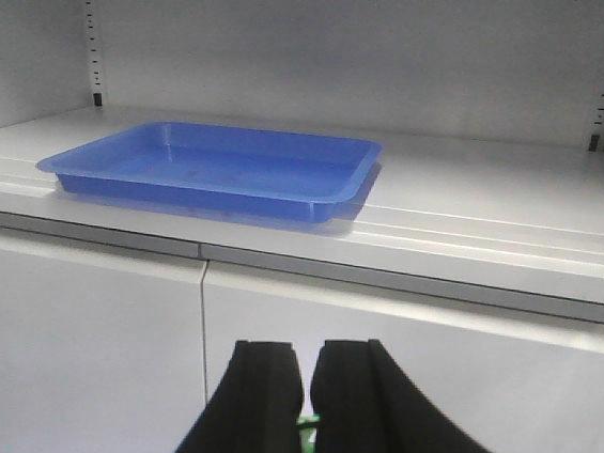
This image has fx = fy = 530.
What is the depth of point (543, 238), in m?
0.49
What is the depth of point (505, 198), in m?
0.59
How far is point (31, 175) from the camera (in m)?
0.61
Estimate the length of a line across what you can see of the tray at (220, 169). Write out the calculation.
Actual span: about 32.9 cm
Opposite edges: (59, 154), (361, 183)
Apparent span = sqrt((361 - 59)^2 + (183 - 154)^2) = 303 px
